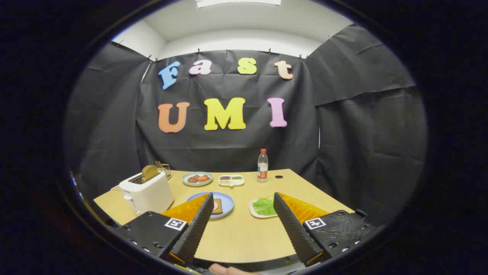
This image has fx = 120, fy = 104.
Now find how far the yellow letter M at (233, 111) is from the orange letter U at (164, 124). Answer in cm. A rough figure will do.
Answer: Looks like 67 centimetres.
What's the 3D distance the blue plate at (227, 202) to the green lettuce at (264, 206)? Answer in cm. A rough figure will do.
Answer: About 16 centimetres, straight-line.
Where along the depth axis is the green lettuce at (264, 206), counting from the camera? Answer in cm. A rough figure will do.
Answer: About 43 centimetres from the camera.
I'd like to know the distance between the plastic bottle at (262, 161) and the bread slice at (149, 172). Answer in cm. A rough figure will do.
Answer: Approximately 58 centimetres.
